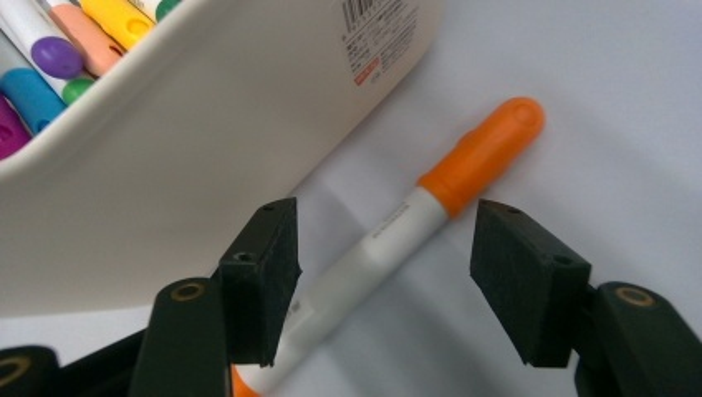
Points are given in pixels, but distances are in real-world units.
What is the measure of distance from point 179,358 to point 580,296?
0.07 metres

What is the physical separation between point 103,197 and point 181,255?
4.2 cm

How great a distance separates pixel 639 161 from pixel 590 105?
1.00 inches

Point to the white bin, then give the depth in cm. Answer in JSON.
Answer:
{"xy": [206, 156], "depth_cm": 8.0}

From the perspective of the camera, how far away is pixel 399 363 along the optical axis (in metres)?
0.12

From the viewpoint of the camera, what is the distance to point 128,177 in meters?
0.07

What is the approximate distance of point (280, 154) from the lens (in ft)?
0.34

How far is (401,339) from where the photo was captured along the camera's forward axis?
0.388 feet

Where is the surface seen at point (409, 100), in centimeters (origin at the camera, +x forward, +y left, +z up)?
(14.0, -2.3, 3.8)

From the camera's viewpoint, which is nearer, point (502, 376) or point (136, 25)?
point (502, 376)

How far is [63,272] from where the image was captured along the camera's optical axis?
7.7 cm

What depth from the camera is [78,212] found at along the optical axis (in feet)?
0.22

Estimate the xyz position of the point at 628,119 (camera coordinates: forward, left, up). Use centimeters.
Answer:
(12.5, -9.7, 2.8)

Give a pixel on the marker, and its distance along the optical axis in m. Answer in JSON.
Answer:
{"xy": [414, 224], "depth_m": 0.115}

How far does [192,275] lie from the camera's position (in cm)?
10.7

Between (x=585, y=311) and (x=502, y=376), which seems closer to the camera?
(x=585, y=311)

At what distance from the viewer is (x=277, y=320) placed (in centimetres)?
7.7

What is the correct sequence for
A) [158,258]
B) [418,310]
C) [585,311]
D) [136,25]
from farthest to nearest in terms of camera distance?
[136,25]
[418,310]
[158,258]
[585,311]

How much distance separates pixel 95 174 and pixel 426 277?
3.82 inches
